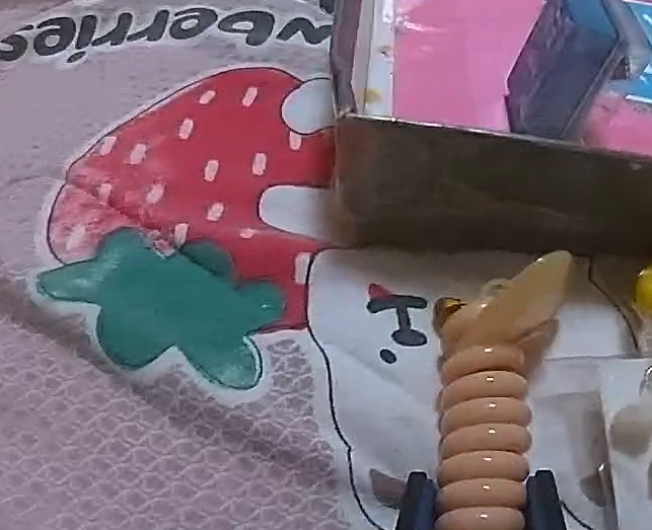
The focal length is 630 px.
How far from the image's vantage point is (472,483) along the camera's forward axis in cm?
10.6

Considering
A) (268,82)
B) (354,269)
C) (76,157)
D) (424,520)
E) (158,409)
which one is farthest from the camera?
(268,82)

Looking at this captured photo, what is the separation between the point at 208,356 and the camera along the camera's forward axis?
0.13 m

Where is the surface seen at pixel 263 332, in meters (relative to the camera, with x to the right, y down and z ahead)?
(-0.014, 0.014, 0.135)

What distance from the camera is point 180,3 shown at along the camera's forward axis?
22.5 cm

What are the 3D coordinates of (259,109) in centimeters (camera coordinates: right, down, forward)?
(-2.2, -4.8, 19.0)

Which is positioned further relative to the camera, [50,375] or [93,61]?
[93,61]

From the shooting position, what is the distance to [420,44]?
0.701ft

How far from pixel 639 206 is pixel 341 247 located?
72 mm

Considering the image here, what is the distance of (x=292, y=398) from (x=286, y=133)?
0.09m

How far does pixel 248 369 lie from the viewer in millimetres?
129

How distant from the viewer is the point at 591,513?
0.355 ft

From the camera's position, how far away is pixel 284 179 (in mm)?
170

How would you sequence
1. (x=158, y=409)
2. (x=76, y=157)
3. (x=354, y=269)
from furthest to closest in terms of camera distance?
(x=76, y=157)
(x=354, y=269)
(x=158, y=409)

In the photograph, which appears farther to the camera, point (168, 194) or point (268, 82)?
point (268, 82)

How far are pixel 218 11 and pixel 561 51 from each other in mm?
129

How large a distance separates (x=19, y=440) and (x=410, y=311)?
0.09 m

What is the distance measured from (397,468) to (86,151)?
13.1cm

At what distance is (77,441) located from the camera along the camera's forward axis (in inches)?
4.66

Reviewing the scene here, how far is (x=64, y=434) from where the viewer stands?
11.9cm

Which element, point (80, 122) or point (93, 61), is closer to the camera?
point (80, 122)

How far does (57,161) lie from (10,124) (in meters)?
0.04

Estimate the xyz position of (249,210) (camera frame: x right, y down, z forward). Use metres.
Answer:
(-0.020, -0.014, 0.162)
